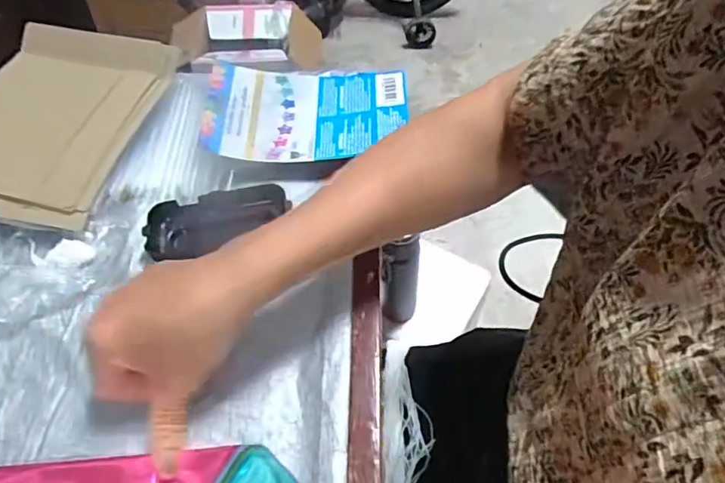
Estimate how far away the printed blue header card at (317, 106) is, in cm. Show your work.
Opposite edges: (203, 110), (410, 118)
True size ≈ 18.7 cm
Size in the image = sqrt((410 - 203)^2 + (118 - 110)^2) = 207 px
Focal length ≈ 540 px
Depth = focal length * true size / size in the image = 540 * 18.7 / 207 = 48.8 cm
